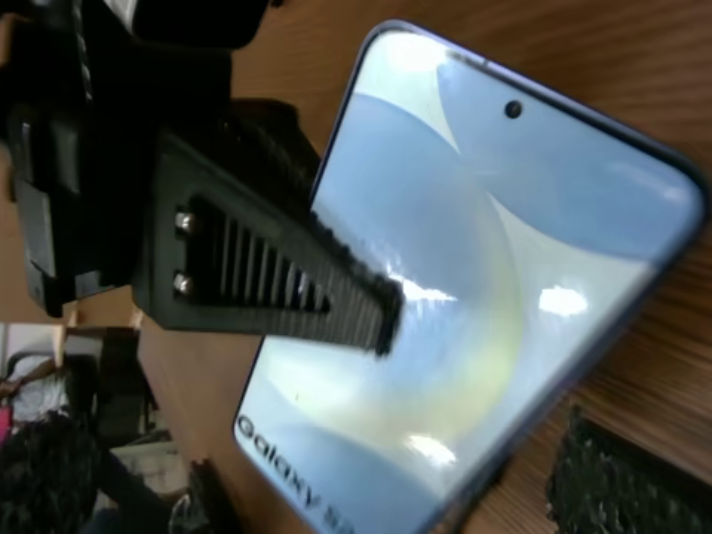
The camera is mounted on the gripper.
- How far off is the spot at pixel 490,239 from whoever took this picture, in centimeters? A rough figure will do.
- 11 cm.
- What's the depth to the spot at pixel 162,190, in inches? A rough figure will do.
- 5 in.
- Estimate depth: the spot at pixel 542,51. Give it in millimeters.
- 227 mm.
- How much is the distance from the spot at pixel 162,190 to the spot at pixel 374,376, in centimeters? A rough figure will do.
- 8 cm.
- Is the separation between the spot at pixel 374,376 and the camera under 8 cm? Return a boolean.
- False
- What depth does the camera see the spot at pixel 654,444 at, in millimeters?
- 179 mm.
